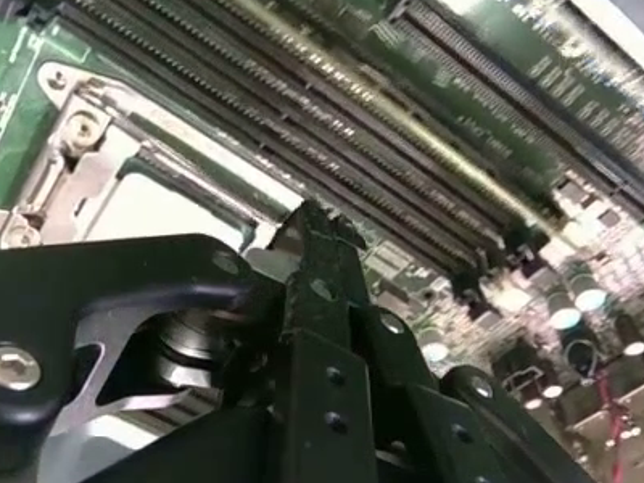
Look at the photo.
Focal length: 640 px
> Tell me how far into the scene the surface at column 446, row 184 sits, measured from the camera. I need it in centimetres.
Close to 17.8 centimetres.
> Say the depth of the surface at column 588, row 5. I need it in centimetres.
The depth is 8.6 centimetres.
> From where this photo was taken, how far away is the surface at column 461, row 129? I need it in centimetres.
I'd say 17.2 centimetres.
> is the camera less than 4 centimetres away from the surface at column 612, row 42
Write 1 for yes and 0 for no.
0
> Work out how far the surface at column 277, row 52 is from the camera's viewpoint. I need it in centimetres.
The camera is 15.7 centimetres from the surface at column 277, row 52.
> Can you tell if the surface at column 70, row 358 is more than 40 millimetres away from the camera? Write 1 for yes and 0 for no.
1
